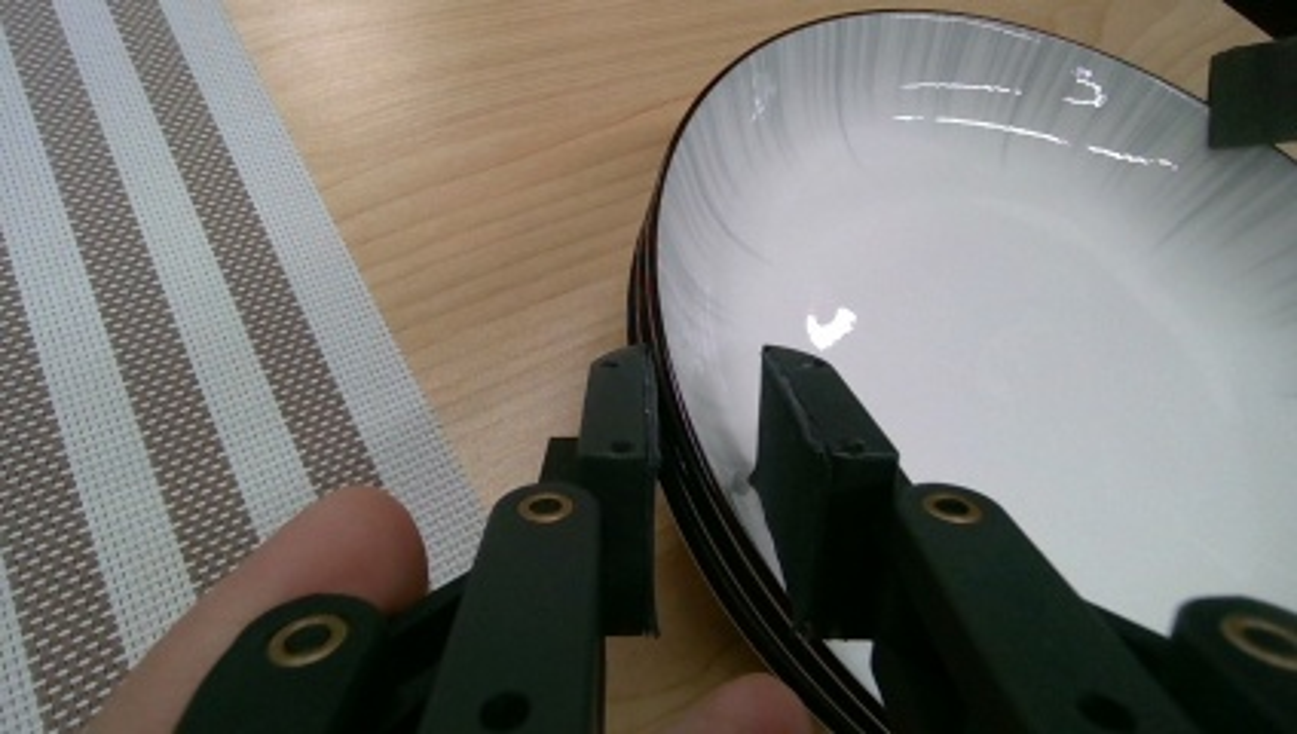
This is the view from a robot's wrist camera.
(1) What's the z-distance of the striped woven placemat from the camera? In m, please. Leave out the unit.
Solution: 0.133
